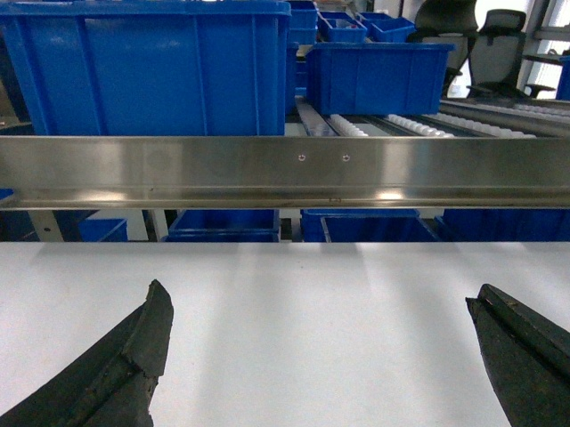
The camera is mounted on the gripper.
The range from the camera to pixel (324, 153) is 46.8 centimeters.
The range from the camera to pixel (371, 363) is 38.8 centimeters.
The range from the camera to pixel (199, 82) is 43.2 centimeters.
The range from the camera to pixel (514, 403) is 8.7 centimeters.
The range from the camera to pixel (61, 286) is 49.1 centimeters.
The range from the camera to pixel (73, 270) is 51.8 centimeters.
